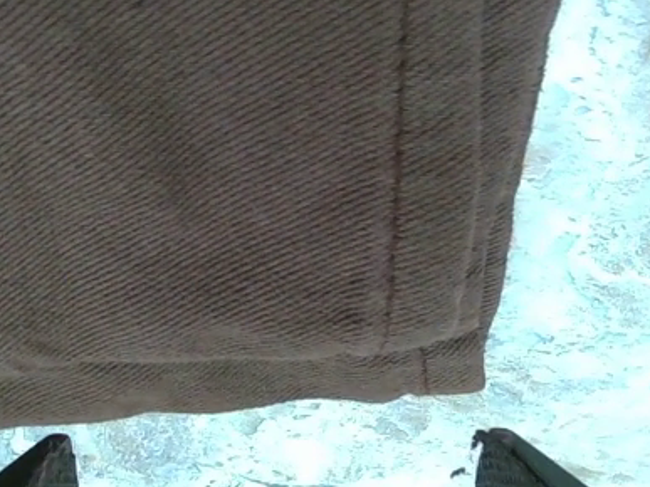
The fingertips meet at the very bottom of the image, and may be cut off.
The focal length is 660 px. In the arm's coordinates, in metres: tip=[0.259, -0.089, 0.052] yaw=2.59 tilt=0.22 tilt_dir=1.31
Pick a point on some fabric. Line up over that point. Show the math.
Fabric: at (118, 120)
Spot straight below the gripper: (265, 315)
Offset right in the image ~ -0.023 m
Offset up in the image ~ 0.037 m
Image right, in the arm's axes = (cos(yaw), sin(yaw)) = (cos(2.59), sin(2.59)) = (-0.852, 0.524)
Image up, in the arm's axes = (-sin(yaw), cos(yaw)) = (-0.524, -0.852)
Move = offset right * image right + offset up * image up = -0.023 * (-0.852, 0.524) + 0.037 * (-0.524, -0.852) = (0.000, -0.044) m
New position = tip + move = (0.259, -0.089) + (0.000, -0.044) = (0.259, -0.133) m
Distance to move = sqrt(0.000**2 + (-0.044)**2) = 0.044 m
Lined up to begin with (within 0.02 m)? 0.044 >= 0.02, so no
